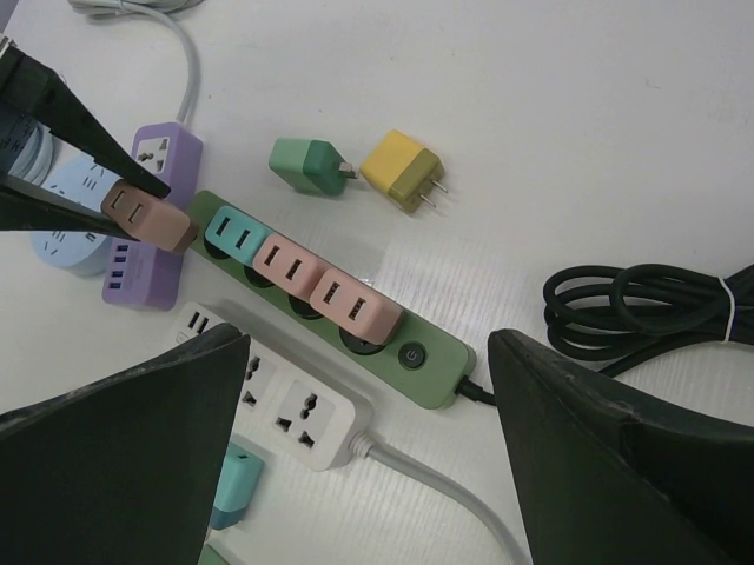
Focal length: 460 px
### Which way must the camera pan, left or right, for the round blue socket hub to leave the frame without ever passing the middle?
right

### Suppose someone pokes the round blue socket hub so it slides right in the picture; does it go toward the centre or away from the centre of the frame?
toward the centre

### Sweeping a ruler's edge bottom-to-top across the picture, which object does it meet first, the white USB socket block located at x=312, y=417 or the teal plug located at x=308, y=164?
the white USB socket block

